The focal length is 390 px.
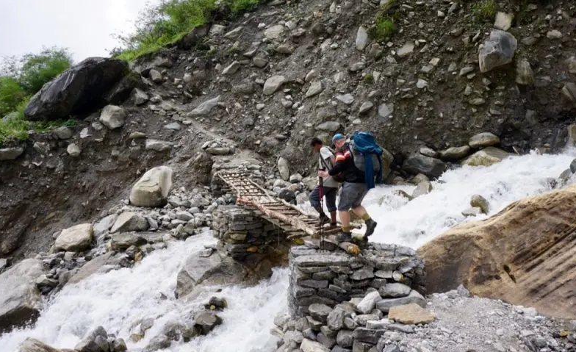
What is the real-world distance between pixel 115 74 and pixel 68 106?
213 cm

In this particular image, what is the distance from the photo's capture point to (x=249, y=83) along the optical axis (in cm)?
1601

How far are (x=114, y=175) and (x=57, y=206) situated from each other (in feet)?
7.13

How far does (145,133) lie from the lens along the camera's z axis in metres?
15.1

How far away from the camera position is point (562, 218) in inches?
219

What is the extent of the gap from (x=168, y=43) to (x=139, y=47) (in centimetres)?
270

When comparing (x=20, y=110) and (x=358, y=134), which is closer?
(x=358, y=134)

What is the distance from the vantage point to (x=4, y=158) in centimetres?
1406

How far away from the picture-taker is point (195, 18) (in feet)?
61.0

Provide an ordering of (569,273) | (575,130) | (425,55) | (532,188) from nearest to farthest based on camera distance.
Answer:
(569,273) < (532,188) < (575,130) < (425,55)

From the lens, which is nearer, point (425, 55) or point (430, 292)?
point (430, 292)

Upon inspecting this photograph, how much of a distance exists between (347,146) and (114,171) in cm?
1112

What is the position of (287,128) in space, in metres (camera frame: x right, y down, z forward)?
(-0.01, -1.74, 14.22)

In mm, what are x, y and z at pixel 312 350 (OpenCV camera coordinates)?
(305, 2142, 4945)

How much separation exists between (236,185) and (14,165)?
863cm

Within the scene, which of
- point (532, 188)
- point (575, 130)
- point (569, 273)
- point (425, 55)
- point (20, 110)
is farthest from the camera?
point (20, 110)

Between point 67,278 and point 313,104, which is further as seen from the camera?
point 313,104

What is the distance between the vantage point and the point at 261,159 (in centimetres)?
1404

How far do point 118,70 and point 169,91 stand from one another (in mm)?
2167

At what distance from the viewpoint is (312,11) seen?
1626 centimetres

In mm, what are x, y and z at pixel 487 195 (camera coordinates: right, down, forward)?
(4574, 447, 9039)

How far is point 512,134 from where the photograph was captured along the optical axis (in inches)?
447

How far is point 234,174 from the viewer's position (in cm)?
1287
